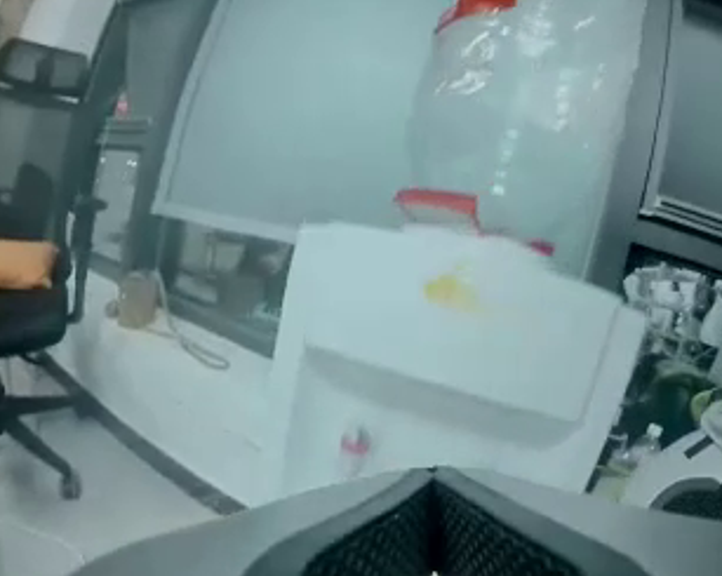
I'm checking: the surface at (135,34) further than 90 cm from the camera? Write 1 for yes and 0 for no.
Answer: 1
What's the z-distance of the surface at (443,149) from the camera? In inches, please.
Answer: approx. 13.6 in
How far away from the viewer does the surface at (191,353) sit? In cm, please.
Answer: approx. 110.5 cm
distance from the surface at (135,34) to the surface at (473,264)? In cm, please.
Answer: approx. 250.2 cm
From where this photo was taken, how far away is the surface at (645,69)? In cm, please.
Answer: approx. 67.4 cm
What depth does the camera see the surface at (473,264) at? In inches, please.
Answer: approx. 10.3 in
